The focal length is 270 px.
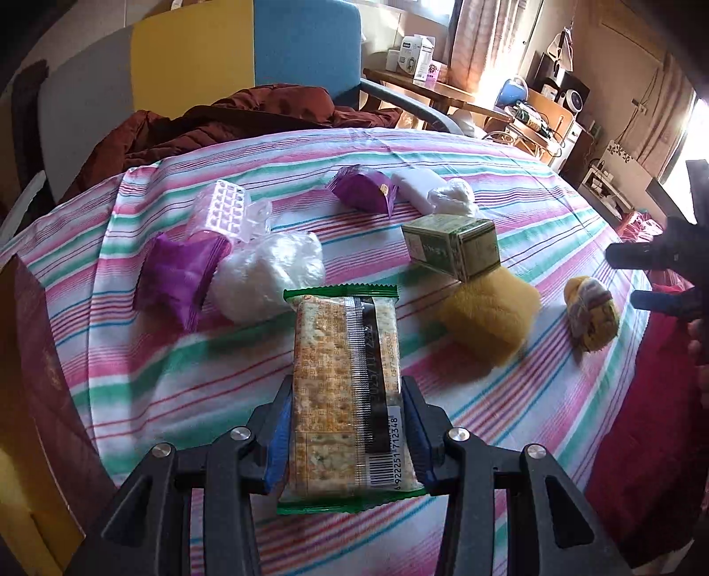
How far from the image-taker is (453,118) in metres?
0.858

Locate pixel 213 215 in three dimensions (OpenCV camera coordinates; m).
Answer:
(-0.088, -0.062, 0.155)

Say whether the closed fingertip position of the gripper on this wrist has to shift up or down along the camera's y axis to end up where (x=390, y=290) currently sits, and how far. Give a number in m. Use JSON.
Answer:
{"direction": "up", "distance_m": 0.044}

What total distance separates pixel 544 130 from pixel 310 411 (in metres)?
1.904

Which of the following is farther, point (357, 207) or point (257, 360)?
point (357, 207)

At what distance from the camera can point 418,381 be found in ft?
0.489

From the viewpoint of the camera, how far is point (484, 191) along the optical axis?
31.1 cm

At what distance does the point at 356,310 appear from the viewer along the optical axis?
123mm

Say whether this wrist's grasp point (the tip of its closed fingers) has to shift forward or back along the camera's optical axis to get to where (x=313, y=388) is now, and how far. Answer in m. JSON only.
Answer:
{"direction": "back", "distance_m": 0.027}

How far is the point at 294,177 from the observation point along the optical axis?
25.4cm

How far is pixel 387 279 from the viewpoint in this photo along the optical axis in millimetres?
191

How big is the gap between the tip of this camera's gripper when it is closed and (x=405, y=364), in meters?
0.041

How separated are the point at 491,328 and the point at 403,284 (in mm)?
72

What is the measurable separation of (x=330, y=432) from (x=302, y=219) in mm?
173

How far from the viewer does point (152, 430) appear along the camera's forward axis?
0.359ft

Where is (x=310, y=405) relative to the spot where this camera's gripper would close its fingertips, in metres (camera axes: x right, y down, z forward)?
(-0.014, 0.002, -0.030)

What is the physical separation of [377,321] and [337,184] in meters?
0.147

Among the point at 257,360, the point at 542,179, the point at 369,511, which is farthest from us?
the point at 542,179

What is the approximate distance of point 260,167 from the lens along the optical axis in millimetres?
253

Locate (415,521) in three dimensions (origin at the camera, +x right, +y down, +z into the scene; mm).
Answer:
(34, 106, 103)

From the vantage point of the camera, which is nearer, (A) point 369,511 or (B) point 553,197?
(A) point 369,511

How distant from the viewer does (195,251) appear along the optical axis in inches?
5.24

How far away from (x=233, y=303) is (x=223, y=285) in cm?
1.2

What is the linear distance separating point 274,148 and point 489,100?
5.226 feet

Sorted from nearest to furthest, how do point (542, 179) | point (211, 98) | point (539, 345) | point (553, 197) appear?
point (539, 345) < point (553, 197) < point (542, 179) < point (211, 98)

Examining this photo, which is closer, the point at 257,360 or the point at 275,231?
the point at 257,360

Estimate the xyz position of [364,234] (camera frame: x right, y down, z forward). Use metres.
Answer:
(0.013, -0.061, 0.216)
